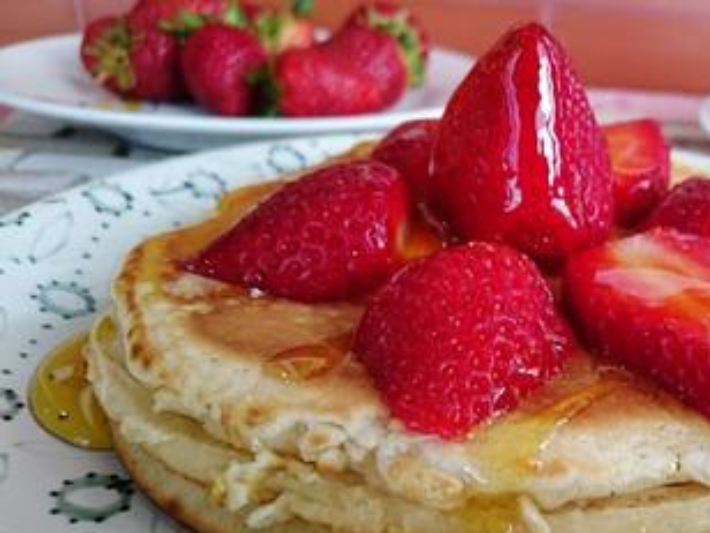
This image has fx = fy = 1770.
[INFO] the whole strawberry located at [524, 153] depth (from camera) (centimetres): 30
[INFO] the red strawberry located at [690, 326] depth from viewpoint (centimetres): 27
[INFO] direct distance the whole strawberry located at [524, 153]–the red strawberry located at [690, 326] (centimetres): 5
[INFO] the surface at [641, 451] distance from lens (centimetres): 27
